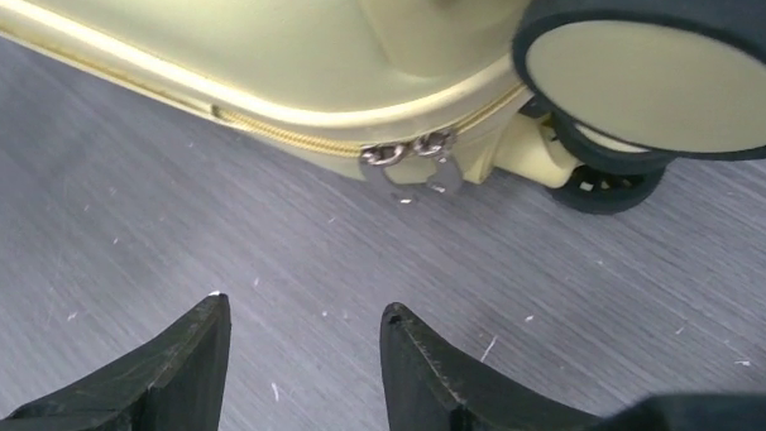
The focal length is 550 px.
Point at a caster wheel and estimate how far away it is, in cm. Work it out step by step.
Location: (601, 194)
Edges: (556, 188), (651, 193)
Apparent size = sqrt((651 - 556)^2 + (193 - 188)^2) = 95 px
True size: about 4.2 cm
Distance = focal length * true size / apparent size = 550 * 4.2 / 95 = 24.3 cm
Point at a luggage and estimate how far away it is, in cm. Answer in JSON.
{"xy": [566, 61], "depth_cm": 9.9}
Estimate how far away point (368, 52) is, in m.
0.13
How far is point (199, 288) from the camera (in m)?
0.33
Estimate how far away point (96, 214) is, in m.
0.36
